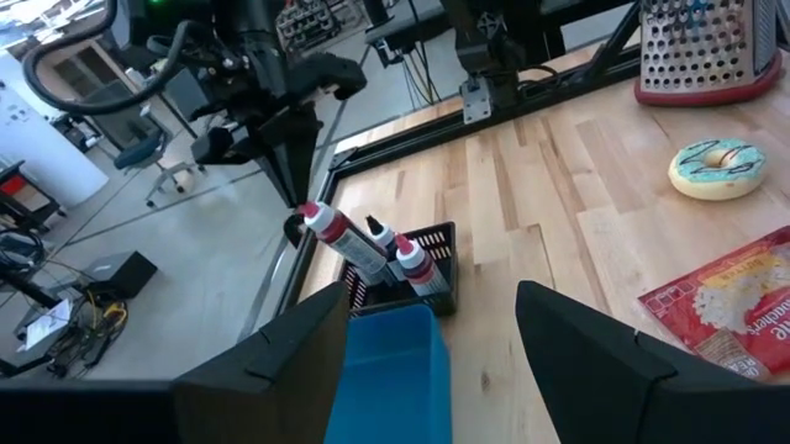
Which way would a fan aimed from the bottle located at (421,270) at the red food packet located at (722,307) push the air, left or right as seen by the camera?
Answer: Right.
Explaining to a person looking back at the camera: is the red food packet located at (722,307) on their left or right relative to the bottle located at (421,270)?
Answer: Left.
